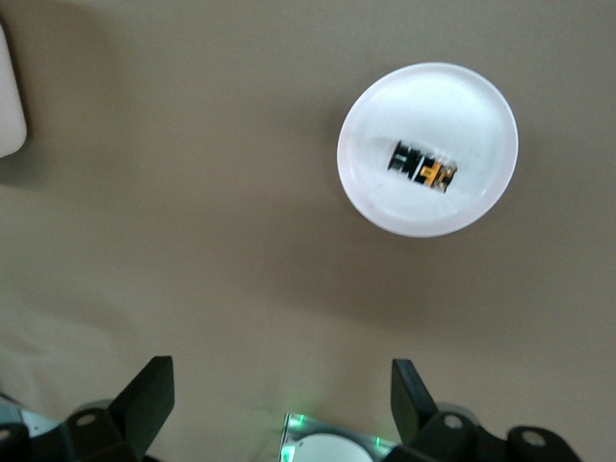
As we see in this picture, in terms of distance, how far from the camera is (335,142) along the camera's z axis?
1.405 ft

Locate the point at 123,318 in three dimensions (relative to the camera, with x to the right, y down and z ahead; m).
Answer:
(-0.315, 0.144, 0.625)

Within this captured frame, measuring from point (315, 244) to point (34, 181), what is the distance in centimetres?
43.3

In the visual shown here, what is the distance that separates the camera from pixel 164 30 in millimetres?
420

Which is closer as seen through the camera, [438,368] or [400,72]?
[400,72]

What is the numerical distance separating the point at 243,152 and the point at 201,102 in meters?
0.076

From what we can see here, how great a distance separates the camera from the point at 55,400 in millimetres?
776

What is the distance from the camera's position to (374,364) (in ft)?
1.775

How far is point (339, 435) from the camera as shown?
2.057 ft

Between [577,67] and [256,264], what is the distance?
1.375 ft

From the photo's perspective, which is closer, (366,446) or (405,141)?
(405,141)

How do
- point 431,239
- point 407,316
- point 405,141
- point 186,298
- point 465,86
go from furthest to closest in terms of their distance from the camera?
point 186,298 → point 407,316 → point 431,239 → point 405,141 → point 465,86

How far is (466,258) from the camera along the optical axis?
17.60 inches

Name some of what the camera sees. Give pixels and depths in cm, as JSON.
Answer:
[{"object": "plate", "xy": [385, 202], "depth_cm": 43.7}]

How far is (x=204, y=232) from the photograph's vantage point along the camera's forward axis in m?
0.518

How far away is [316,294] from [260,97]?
264 millimetres

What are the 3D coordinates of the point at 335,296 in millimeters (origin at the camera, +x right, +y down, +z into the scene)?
(34, 88, 511)

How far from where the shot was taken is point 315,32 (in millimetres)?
386
